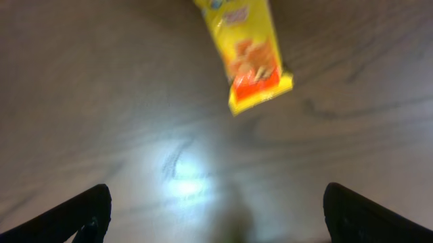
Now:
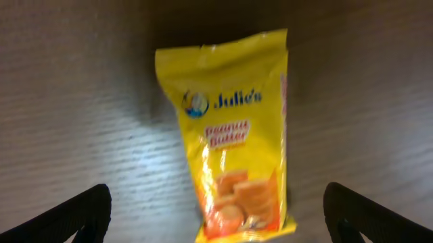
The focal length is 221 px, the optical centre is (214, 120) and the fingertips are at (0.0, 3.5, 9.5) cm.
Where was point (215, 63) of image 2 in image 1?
out of view
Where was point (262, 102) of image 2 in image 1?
out of view
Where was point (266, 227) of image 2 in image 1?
[270, 77]
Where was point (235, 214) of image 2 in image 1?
[249, 68]
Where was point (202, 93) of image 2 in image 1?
out of view
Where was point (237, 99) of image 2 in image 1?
out of view
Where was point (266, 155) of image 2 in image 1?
[260, 27]
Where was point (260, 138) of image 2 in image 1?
[255, 16]
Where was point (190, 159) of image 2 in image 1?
[217, 36]
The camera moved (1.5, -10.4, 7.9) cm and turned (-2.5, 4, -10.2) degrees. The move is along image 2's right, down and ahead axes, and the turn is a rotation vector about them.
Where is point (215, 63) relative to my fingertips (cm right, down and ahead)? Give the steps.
Same point in image 1: out of view, so can't triangulate
Estimated depth ≈ 10.5 cm
Right of the camera = (x − centre x) × depth / focal length = (215 − 214) × 10.5 / 221 = 0.0 cm
Down from the camera = (y − centre y) × depth / focal length = (63 − 120) × 10.5 / 221 = -2.7 cm
Offset = (right, down, depth) − fingertips = (0.0, -2.7, 10.5) − (0.0, 3.5, 9.5) = (0.0, -6.2, 1.0) cm
Between the fingers? no
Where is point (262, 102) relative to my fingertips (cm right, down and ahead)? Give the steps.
Same point in image 1: out of view, so can't triangulate
Estimated depth ≈ 10.8 cm
Right of the camera = (x − centre x) × depth / focal length = (262 − 214) × 10.8 / 221 = 2.3 cm
Down from the camera = (y − centre y) × depth / focal length = (102 − 120) × 10.8 / 221 = -0.9 cm
Offset = (right, down, depth) − fingertips = (2.3, -0.9, 10.8) − (0.0, 3.5, 9.5) = (2.3, -4.4, 1.3) cm
Between the fingers? no
